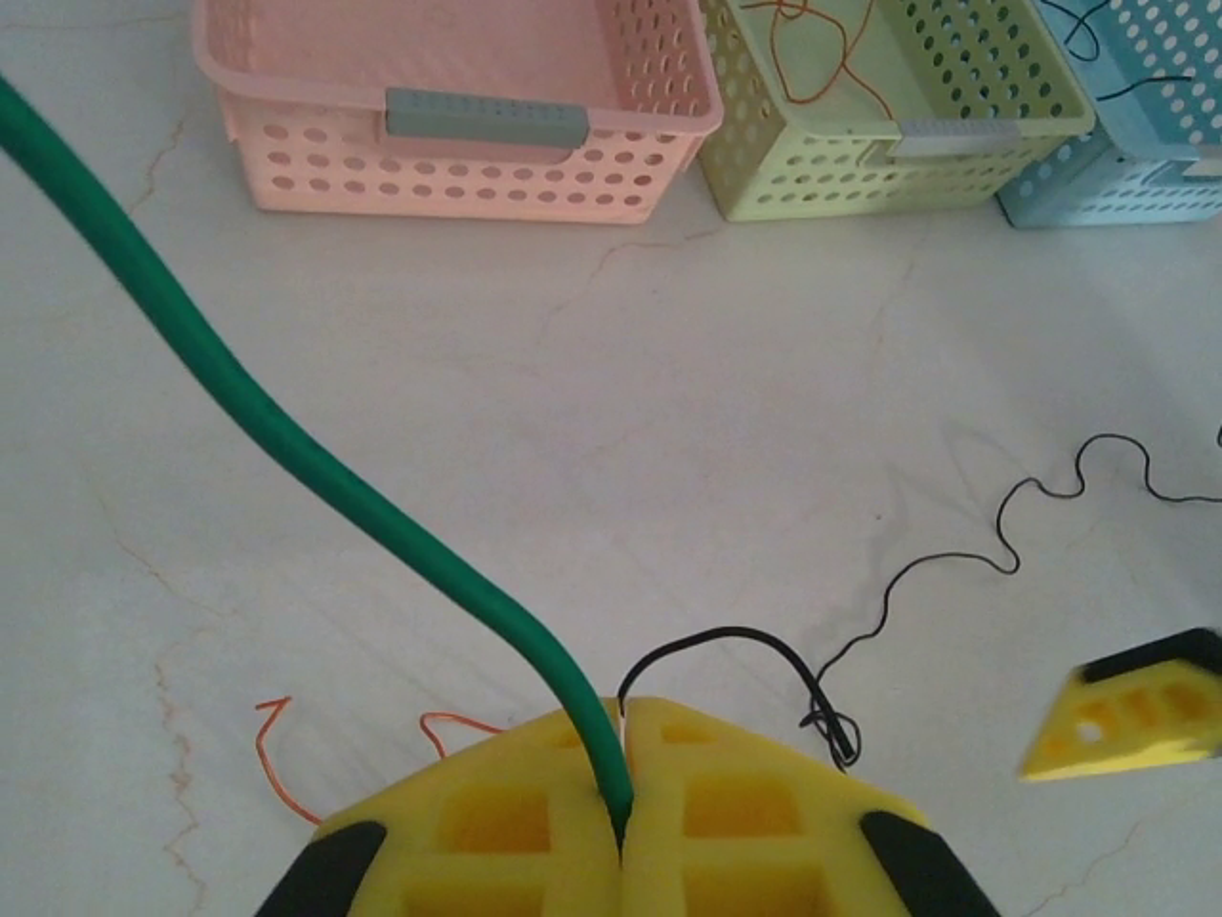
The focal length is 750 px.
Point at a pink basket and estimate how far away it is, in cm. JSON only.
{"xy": [503, 109], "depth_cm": 29.1}
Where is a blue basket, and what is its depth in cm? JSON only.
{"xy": [1148, 167], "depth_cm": 42.8}
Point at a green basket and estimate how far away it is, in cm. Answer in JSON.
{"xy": [982, 94], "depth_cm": 47.1}
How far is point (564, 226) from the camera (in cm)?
38.4
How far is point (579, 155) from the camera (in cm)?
32.7
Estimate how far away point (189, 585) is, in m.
0.276
